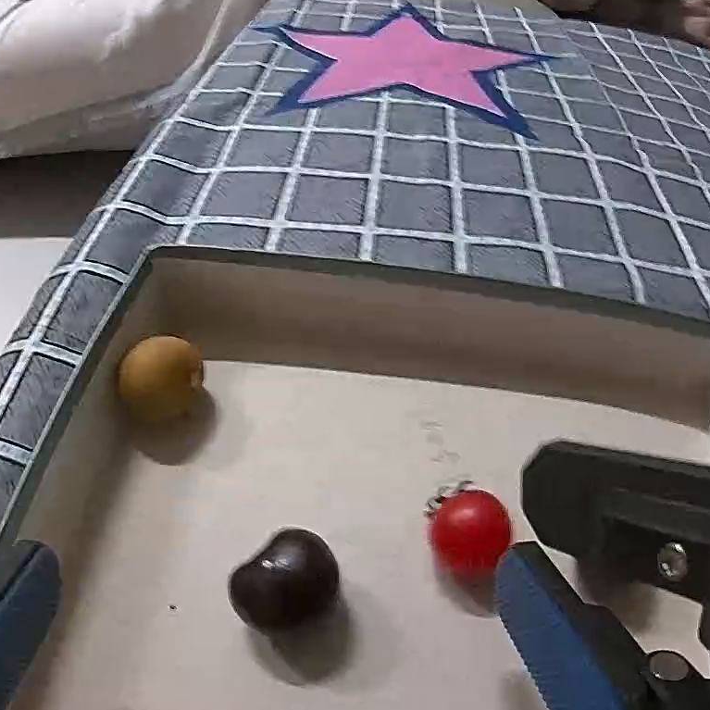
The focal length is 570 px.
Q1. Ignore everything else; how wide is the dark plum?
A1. Close to 0.027 m.

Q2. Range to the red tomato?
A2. Around 0.135 m.

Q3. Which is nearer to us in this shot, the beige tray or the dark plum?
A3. Should be the dark plum.

